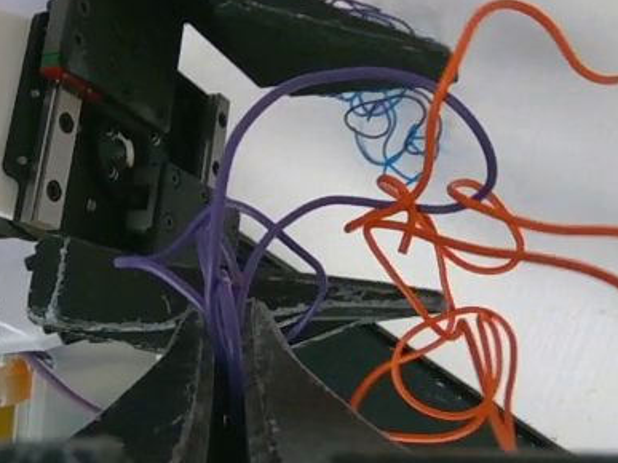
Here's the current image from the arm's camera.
Operator: Depth check: is pixel 126,31 in front of pixel 503,184 from the camera's point of view? Answer yes or no.
Robot: yes
Operator: Distance, pixel 126,31 to pixel 110,197? Tell me briefly.
Robot: Straight-line distance, pixel 126,31 to pixel 110,197: 0.051 meters.
Operator: what depth is pixel 181,256 at
Use a full sentence.
Robot: The distance between the lens and pixel 181,256 is 0.212 meters.
Operator: How far away does pixel 546,123 sit from the point where this was shot? Use a full sentence.
Robot: From where the picture was taken, pixel 546,123 is about 0.372 meters away.
Operator: is pixel 110,197 nearer to camera compared to pixel 7,160
Answer yes or no.
Robot: no
